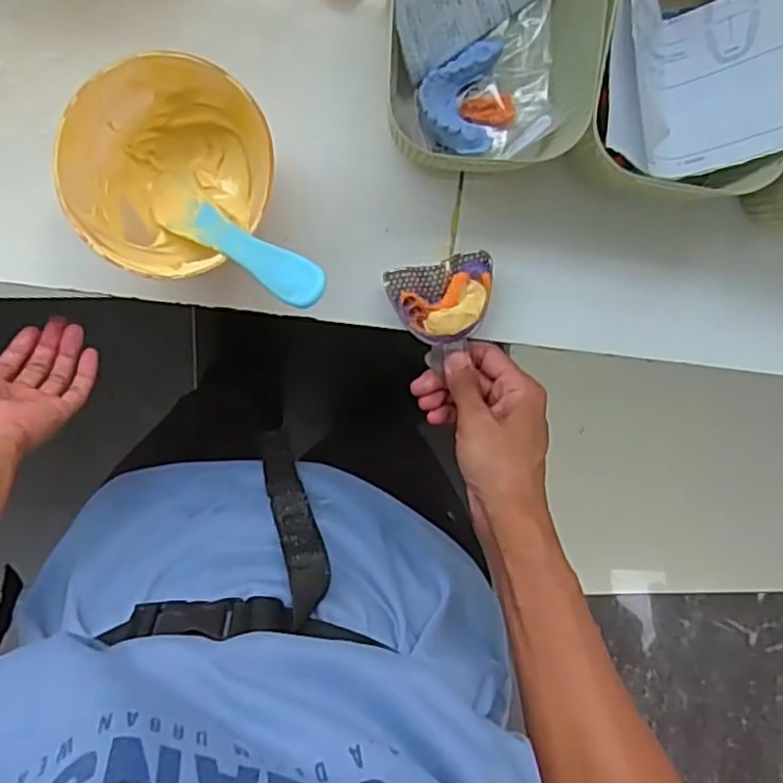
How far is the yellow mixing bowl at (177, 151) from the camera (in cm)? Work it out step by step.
Opposite edges: (164, 51), (164, 279)
True size ~ 14.0 cm
Size in the image = 279 - 51 = 228 px
Focal length ~ 690 px
Depth = focal length * true size / size in the image = 690 * 14.0 / 228 = 42.4 cm
